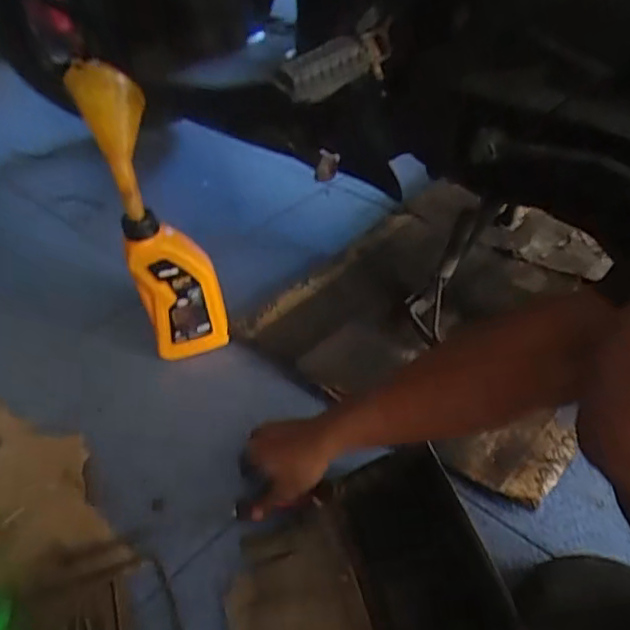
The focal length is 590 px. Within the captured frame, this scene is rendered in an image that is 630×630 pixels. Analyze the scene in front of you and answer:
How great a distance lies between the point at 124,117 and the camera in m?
0.629

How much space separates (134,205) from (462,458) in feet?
1.508

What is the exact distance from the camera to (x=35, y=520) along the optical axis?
61.6 centimetres

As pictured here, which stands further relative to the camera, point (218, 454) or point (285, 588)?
point (218, 454)

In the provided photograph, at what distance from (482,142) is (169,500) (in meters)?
0.490

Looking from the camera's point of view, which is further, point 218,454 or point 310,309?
point 310,309

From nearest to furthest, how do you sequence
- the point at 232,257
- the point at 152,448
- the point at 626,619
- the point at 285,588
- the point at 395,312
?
the point at 626,619 → the point at 285,588 → the point at 152,448 → the point at 395,312 → the point at 232,257

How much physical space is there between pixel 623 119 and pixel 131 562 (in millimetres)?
588

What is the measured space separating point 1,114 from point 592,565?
1.395m

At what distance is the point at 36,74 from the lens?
4.139 feet

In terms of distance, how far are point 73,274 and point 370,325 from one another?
0.520 metres

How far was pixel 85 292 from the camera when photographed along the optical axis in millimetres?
941

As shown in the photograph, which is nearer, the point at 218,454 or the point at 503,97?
the point at 503,97

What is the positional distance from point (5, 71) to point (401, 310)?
1.036m

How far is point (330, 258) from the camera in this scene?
89.7 cm

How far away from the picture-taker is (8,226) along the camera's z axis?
106.7cm

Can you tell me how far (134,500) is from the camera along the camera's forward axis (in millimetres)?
638

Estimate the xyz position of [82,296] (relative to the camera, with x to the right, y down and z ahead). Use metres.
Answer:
(-0.371, -0.030, 0.934)

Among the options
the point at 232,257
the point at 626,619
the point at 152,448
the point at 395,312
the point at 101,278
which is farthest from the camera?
the point at 232,257

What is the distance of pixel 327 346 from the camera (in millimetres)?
759

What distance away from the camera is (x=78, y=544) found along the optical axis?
59.5 cm

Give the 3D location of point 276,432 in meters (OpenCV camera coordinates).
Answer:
(-0.038, 0.117, 0.581)

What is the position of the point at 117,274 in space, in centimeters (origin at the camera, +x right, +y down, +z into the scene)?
(-31.6, -6.5, 93.7)
